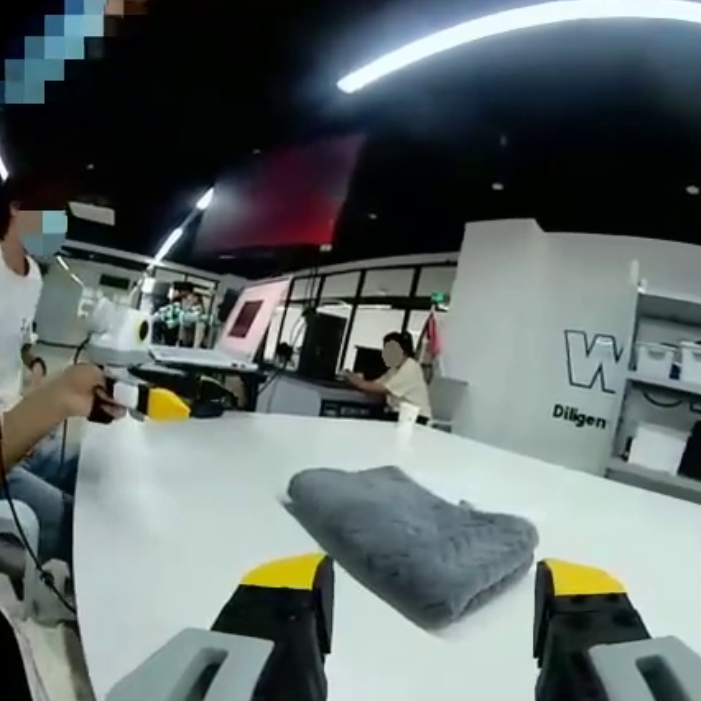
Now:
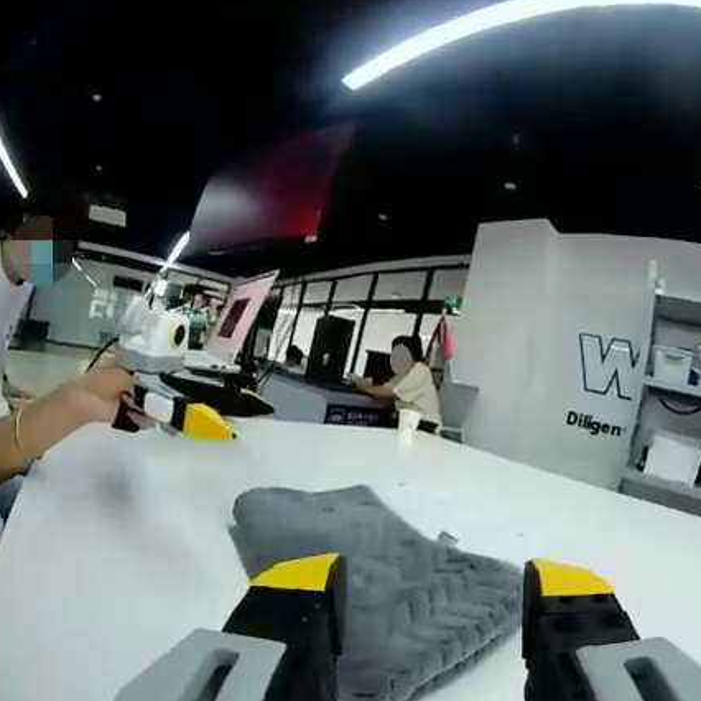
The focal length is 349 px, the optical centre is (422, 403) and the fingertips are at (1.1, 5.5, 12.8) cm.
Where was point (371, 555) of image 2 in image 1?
[411, 515]
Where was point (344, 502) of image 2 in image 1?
[380, 479]
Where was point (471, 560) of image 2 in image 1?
[490, 517]
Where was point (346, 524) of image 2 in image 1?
[385, 495]
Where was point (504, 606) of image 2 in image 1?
[520, 547]
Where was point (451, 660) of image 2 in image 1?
[489, 581]
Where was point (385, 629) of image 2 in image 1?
[440, 559]
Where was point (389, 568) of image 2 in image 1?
[427, 523]
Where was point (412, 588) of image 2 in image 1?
[449, 534]
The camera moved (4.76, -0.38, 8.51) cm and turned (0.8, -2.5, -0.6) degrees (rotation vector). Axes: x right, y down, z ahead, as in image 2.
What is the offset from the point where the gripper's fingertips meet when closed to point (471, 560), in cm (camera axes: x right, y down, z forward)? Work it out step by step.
Match in image 1: (490, 517)
Lens distortion: too large to triangulate
Estimated depth ≈ 27.6 cm
Right of the camera ≈ 4.2 cm
Down from the camera ≈ 13.5 cm
Offset = (right, down, depth) - fingertips = (4.2, 13.5, 27.6) - (1.1, 5.5, 12.8) = (3.1, 8.0, 14.8) cm
Would closing now pinch that exact spot? no
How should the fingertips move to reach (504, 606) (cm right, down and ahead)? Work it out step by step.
Match in image 1: (520, 547)
Lens distortion: too large to triangulate
Estimated depth ≈ 22.0 cm
Right of the camera ≈ 6.0 cm
Down from the camera ≈ 15.0 cm
Offset = (right, down, depth) - fingertips = (6.0, 15.0, 22.0) - (1.1, 5.5, 12.8) = (4.9, 9.5, 9.2) cm
Would closing now pinch that exact spot? no
